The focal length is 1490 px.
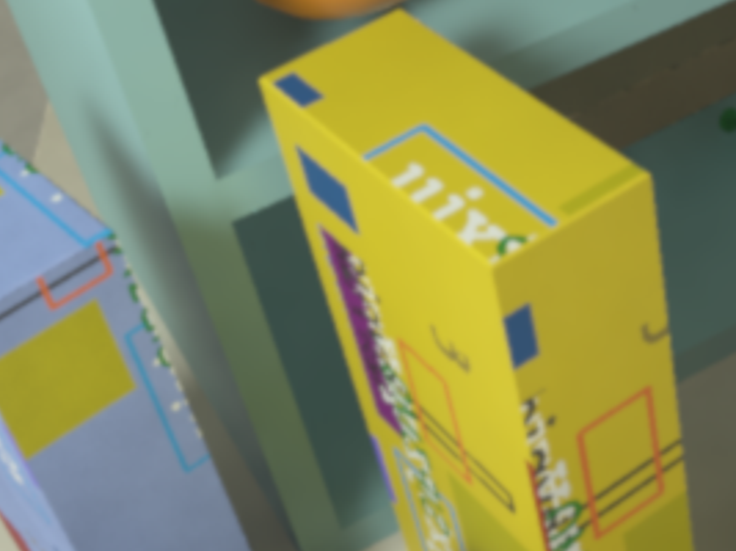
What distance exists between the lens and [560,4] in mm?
404

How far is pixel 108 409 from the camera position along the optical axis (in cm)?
35.3

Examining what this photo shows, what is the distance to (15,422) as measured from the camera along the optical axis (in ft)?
1.11

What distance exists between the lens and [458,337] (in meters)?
0.32

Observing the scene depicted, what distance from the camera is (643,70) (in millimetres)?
566

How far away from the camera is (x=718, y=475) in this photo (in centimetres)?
46.1

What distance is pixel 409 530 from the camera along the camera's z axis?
44.8 cm

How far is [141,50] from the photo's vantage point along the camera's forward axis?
0.35 metres

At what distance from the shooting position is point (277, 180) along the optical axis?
382mm
